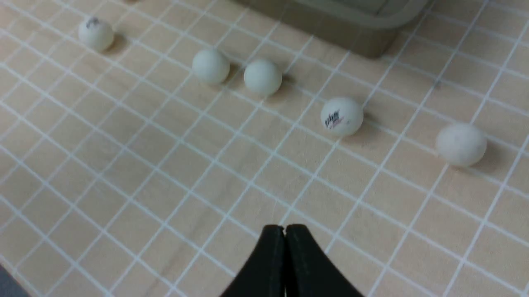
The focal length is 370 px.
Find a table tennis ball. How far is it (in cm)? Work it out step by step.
Location: (263, 76)
Edge pixels: (246, 68), (279, 86)
Size in the image = √((279 - 246)² + (86 - 68)²) = 38 px
Physical size ≈ 3.9 cm
Distance from the camera = focal length × physical size / size in the image = 370 × 3.9 / 38 = 38.0 cm
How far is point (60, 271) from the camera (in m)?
0.359
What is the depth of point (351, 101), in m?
0.345
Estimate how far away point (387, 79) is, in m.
0.391
